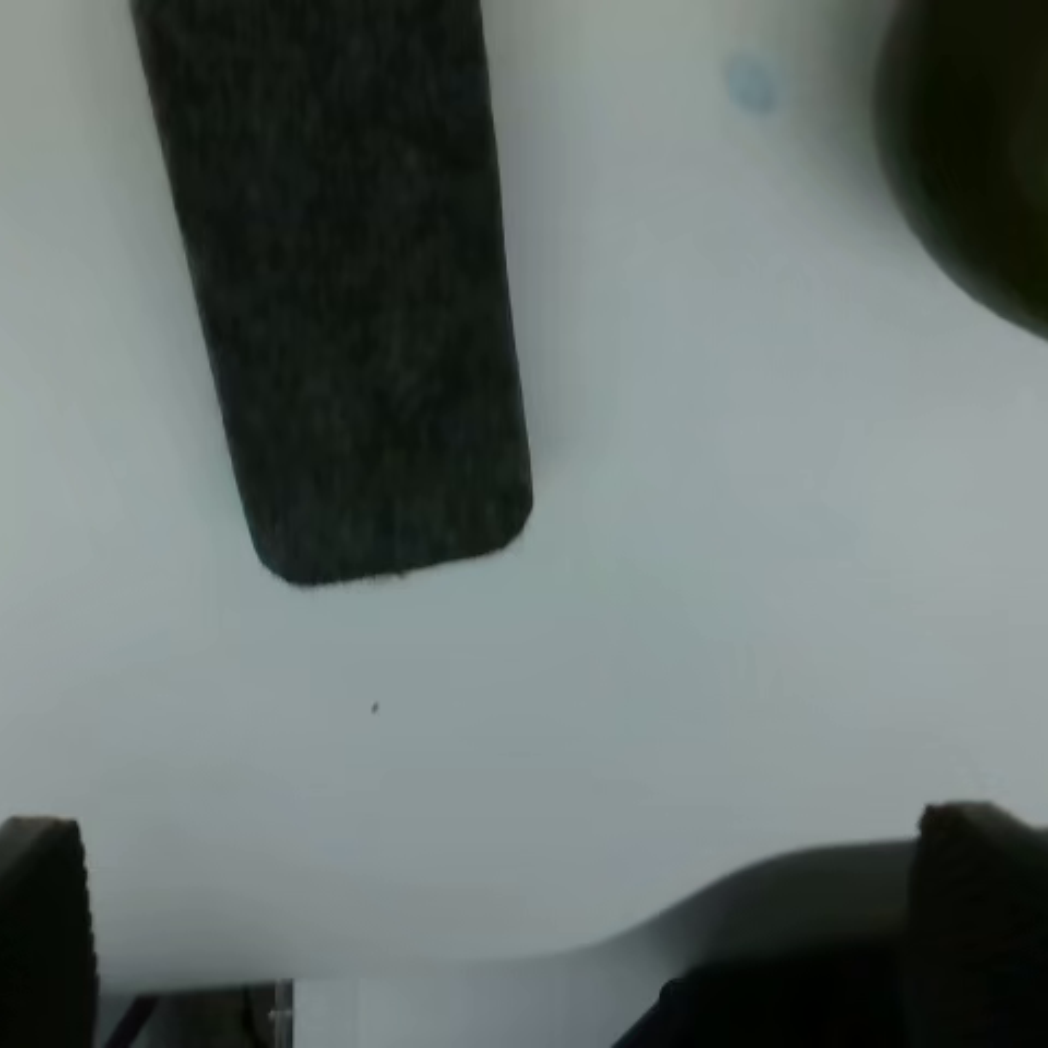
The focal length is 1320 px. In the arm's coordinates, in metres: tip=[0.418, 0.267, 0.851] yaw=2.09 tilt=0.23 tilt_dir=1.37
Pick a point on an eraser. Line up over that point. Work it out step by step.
Eraser: pixel (341, 284)
Spot straight below the gripper: (360, 374)
Offset right in the image ≈ -0.002 m
Offset up in the image ≈ 0.014 m
Image right, in the arm's axes = (cos(yaw), sin(yaw)) = (cos(2.09), sin(2.09)) = (-0.496, 0.868)
Image up, in the arm's axes = (-sin(yaw), cos(yaw)) = (-0.868, -0.496)
Move = offset right × image right + offset up × image up = -0.002 × (-0.496, 0.868) + 0.014 × (-0.868, -0.496) = (-0.011, -0.009) m
New position = tip + move = (0.418, 0.267) + (-0.011, -0.009) = (0.407, 0.258) m
Length of the move = √((-0.011)² + (-0.009)²) = 0.014 m
Lined up to begin with (within 0.02 m)? 0.014 < 0.02, so yes
